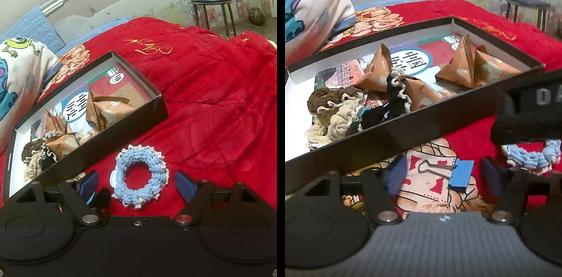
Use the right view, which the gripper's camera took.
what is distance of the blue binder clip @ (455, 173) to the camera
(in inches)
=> 6.0 inches
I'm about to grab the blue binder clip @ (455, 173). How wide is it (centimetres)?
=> 1.6 centimetres
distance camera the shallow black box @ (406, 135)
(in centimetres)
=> 16.1 centimetres
